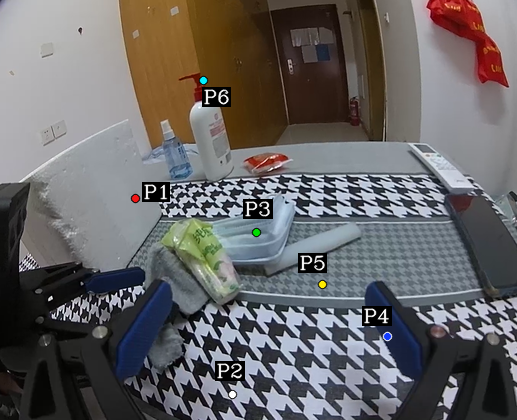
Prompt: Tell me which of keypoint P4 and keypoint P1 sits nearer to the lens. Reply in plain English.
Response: It's keypoint P4.

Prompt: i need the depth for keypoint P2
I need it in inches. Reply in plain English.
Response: I'd estimate 4.8 in.

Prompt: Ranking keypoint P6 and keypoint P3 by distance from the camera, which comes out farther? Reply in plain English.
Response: Keypoint P6, it's more distant.

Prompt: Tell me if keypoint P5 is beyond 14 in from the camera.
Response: No

